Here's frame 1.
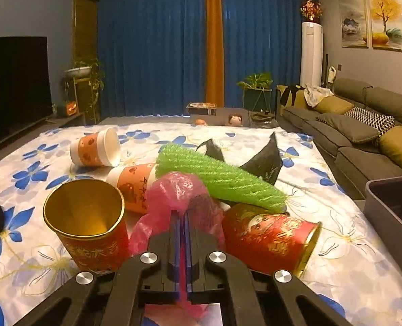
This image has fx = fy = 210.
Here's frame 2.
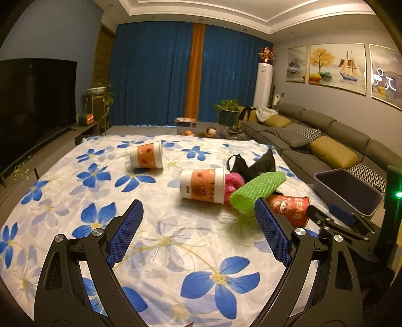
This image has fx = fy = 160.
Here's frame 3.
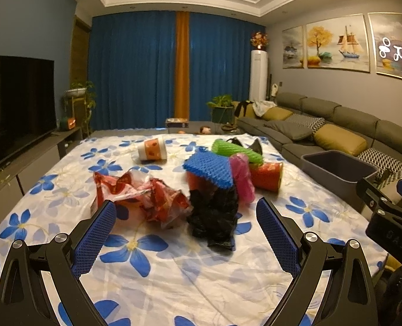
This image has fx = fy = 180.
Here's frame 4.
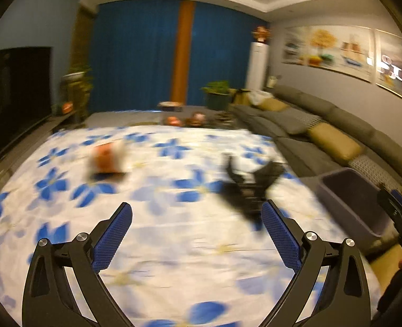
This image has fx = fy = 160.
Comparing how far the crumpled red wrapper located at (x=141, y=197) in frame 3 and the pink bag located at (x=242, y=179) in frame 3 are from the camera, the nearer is the crumpled red wrapper.
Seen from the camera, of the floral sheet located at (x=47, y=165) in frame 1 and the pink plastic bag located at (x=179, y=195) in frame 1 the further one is the floral sheet.
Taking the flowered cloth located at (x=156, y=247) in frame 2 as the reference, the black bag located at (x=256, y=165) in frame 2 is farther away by 0.6 ft.
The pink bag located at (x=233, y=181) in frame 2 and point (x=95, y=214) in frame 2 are 0.8 ft apart.
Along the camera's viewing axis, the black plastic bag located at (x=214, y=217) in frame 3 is 0.9 ft out.
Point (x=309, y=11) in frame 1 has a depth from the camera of 7.4 ft.
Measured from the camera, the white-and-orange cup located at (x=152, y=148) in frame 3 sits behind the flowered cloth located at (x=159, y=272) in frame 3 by 0.9 ft.
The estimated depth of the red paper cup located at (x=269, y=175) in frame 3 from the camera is 1.2 ft.
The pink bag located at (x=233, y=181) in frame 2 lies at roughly 0.9 ft from the camera.
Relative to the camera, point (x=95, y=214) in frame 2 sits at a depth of 0.7 ft.
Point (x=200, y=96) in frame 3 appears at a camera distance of 10.7 ft.
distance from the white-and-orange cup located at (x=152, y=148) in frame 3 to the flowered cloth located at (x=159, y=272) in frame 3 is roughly 1.2 ft
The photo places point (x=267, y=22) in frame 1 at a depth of 8.4 ft.
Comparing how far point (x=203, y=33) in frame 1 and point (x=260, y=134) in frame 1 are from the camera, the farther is point (x=203, y=33) in frame 1.
